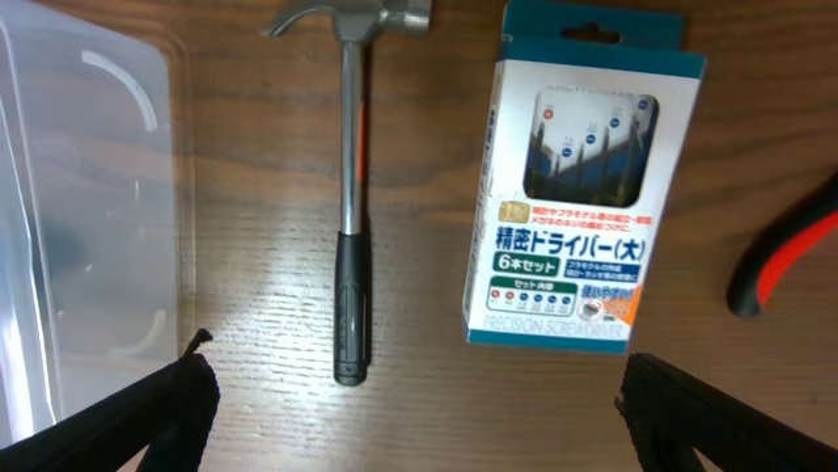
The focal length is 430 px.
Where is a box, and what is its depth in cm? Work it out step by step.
Position in the image: (592, 98)
Edges: (481, 165), (667, 191)
Apparent size = √((667 − 481)² + (191 − 165)²) = 188 px
Actual size ≈ 7.7 cm
Distance = focal length × actual size / apparent size = 430 × 7.7 / 188 = 17.6 cm
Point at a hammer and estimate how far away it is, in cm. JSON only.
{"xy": [354, 34], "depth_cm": 16.5}
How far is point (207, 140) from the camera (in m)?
0.191
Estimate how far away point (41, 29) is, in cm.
17.8
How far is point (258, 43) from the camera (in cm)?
17.9
